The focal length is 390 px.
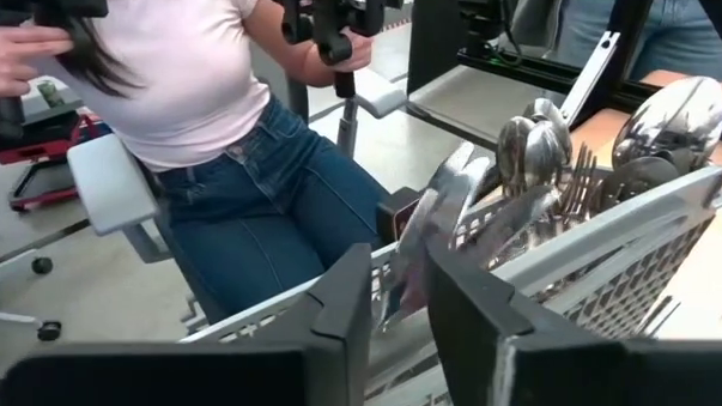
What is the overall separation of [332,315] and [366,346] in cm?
2.9

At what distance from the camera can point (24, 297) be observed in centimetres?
155.8

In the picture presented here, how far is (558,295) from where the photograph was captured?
16.8cm

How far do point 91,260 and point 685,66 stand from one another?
216.1cm

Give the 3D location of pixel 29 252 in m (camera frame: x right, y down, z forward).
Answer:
(-1.498, 0.222, 1.730)

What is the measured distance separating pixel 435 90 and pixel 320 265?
1.904 metres

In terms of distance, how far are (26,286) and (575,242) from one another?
210.4 cm

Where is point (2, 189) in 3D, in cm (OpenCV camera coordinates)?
(-201.6, -7.4, 215.3)

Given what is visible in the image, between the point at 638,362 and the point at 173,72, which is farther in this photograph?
the point at 173,72

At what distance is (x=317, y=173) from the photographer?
32.24 inches

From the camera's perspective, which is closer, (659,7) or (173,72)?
(173,72)

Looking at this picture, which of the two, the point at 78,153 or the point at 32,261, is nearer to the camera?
the point at 78,153

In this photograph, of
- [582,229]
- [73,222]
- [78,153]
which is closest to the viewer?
[582,229]

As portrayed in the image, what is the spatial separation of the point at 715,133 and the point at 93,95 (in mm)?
708

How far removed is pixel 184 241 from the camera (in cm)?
79.1

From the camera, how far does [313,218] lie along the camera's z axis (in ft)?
2.639

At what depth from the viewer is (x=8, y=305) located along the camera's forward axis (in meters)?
1.532

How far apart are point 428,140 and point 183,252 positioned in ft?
4.887

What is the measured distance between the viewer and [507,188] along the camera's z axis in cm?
24.8

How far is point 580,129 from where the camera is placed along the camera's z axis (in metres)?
0.560

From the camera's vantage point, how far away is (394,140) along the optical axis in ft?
6.753

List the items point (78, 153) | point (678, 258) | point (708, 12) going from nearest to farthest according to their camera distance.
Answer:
point (678, 258) < point (708, 12) < point (78, 153)

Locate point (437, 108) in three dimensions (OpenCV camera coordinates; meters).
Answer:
(0.442, -0.547, 2.233)
